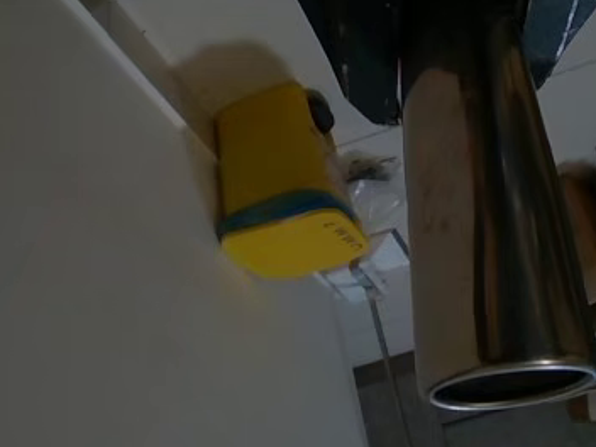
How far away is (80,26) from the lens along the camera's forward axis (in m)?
0.80

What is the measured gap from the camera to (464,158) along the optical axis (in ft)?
0.22

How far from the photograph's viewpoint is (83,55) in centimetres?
78.5

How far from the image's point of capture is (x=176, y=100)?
3.144 ft

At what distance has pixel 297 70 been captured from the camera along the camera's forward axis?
3.324 feet

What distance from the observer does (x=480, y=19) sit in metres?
0.07

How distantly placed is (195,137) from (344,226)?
0.25 m

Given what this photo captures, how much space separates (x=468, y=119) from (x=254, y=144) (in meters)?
0.95

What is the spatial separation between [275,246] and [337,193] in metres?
0.12

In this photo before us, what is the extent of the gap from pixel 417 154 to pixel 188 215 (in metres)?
0.85

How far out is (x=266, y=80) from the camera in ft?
3.36

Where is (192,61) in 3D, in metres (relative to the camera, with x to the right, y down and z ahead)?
(-0.150, -0.234, 0.973)

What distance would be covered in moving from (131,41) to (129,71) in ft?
0.13

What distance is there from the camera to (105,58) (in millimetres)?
829

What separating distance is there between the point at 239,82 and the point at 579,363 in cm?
98.9

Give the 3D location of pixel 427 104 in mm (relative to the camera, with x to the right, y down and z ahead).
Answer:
(14, -13, 70)

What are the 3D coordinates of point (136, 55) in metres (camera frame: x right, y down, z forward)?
(-0.206, -0.219, 0.879)

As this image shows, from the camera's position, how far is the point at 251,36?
3.100 ft
